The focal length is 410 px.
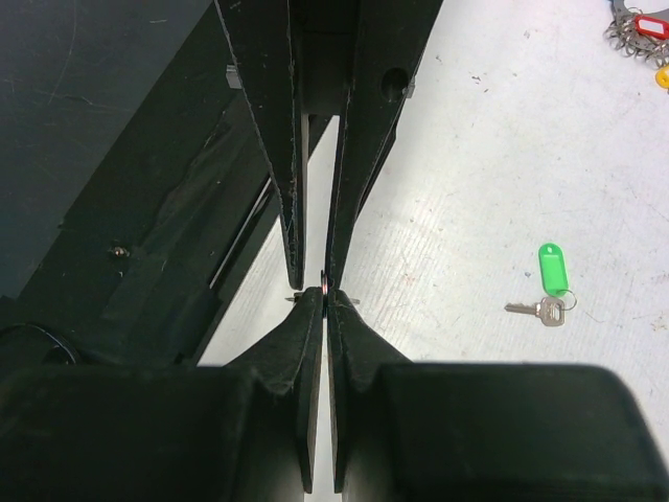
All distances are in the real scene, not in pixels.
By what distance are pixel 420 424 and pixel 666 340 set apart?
44.8 centimetres

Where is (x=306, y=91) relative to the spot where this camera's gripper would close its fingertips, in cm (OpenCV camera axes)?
(-0.5, -6.7, -2.3)

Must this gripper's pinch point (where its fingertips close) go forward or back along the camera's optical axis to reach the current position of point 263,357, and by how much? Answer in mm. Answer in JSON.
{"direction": "back", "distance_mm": 65}

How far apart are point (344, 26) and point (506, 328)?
1.015 ft

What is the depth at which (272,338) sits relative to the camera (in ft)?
0.32

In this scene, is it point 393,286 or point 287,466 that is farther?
point 393,286

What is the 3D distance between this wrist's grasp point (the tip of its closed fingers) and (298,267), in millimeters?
16

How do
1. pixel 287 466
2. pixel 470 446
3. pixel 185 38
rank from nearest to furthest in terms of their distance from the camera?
pixel 470 446
pixel 287 466
pixel 185 38

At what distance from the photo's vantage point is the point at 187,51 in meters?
0.39

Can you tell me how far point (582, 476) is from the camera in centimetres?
2.8

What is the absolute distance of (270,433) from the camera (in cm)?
5.0

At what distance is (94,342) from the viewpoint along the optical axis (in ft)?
1.05

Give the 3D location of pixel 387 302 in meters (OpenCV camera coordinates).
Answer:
(0.047, 0.045, 0.350)

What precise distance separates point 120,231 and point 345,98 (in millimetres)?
286

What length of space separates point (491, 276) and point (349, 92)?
28.6 cm

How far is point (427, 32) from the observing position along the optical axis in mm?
109

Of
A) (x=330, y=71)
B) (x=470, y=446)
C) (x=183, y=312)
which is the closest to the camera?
(x=470, y=446)

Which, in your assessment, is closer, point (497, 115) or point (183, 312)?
point (183, 312)

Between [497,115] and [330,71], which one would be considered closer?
[330,71]

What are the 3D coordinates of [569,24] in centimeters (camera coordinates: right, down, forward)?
(25.4, -24.1, 43.6)

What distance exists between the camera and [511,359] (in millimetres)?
348

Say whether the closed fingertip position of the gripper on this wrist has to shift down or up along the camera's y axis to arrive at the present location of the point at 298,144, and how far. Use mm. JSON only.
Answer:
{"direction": "up", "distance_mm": 52}

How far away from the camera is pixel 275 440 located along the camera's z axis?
5.2cm

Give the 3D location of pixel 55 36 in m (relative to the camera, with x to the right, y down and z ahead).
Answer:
(-0.258, -0.199, 0.379)

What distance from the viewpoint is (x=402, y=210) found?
0.37m

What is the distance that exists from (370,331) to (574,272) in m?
0.34

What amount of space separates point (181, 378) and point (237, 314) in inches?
12.40
